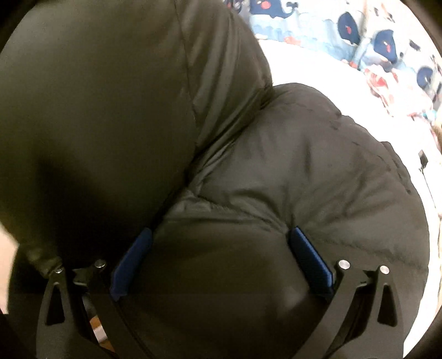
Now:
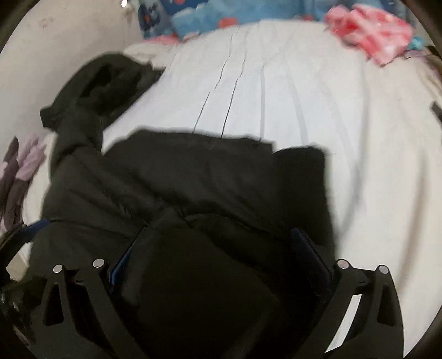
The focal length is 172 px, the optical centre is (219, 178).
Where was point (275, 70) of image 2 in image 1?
[323, 91]
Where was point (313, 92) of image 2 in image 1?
[346, 113]
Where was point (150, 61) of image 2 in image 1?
hidden
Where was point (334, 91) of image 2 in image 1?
[358, 119]
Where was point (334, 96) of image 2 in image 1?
[358, 121]
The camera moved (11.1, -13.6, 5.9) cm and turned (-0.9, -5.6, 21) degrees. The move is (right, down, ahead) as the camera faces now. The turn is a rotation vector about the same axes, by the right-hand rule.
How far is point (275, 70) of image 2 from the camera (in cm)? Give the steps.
In image 1: (323, 91)
Lens distortion: too large to triangulate
Depth by eye ≈ 30.1 cm
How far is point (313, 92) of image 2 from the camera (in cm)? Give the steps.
In image 1: (346, 113)
Lens distortion: too large to triangulate
Depth by eye ≈ 23.7 cm
